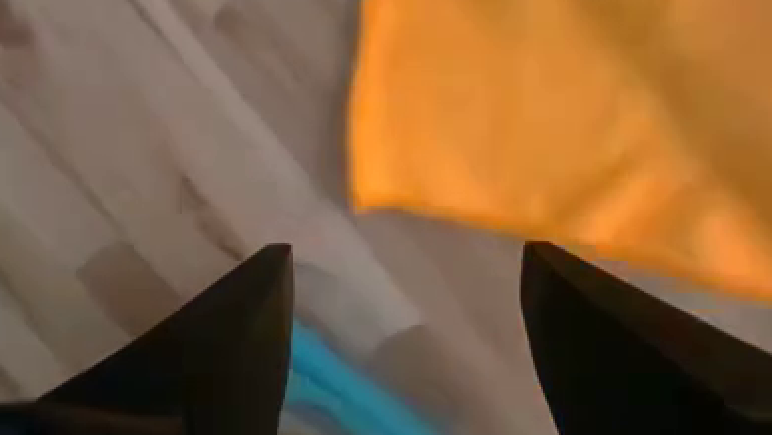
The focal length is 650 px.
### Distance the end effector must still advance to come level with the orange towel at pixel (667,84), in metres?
approximately 0.109 m

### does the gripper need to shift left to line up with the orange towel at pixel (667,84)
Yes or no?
no

